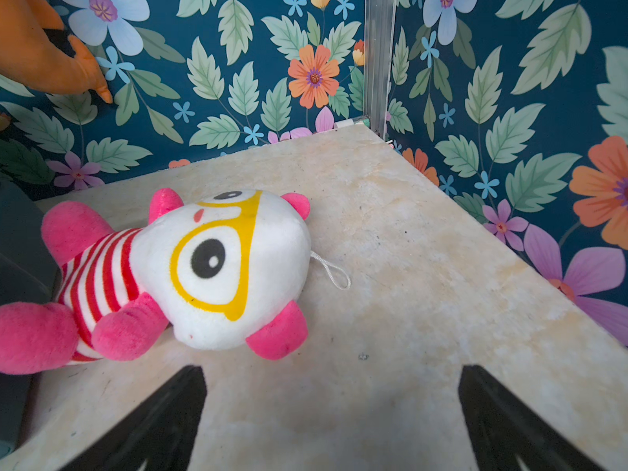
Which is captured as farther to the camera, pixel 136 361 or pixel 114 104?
pixel 114 104

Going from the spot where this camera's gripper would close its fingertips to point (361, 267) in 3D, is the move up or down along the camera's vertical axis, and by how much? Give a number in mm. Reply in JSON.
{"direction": "up", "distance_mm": 21}

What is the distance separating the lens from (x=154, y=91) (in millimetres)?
370

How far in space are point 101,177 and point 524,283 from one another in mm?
562

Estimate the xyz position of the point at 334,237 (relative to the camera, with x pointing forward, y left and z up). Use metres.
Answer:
(0.276, -0.023, -0.002)

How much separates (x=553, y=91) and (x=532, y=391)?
22.6 centimetres

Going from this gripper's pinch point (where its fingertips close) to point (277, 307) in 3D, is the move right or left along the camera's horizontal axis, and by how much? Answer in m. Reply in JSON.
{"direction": "left", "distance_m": 0.029}

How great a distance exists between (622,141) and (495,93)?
113mm

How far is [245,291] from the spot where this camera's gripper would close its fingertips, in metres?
0.084

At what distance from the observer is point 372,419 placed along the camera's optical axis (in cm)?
16.4

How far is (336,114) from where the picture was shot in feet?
1.500

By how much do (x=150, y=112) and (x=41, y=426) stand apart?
349 millimetres

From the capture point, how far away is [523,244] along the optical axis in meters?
0.278

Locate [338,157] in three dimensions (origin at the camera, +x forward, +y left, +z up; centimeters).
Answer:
(40.2, -3.9, 11.2)

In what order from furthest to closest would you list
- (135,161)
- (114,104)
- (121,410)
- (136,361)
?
1. (135,161)
2. (114,104)
3. (136,361)
4. (121,410)

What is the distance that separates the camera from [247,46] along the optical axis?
1.202 feet

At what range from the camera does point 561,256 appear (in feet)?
0.807

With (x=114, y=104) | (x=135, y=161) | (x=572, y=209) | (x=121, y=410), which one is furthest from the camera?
(x=135, y=161)

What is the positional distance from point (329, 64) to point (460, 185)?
26.3 cm

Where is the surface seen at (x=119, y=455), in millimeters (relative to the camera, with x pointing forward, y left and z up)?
(64, 45, -47)

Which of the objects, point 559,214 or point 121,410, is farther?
point 559,214

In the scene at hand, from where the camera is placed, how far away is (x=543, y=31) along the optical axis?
0.680 ft

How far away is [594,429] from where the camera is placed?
0.148 metres

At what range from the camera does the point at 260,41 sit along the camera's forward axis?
14.41 inches

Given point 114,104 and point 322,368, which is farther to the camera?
point 114,104

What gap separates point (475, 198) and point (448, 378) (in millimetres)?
223

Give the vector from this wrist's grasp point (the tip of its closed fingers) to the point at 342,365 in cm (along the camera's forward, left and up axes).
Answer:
(9.2, -1.5, -3.7)
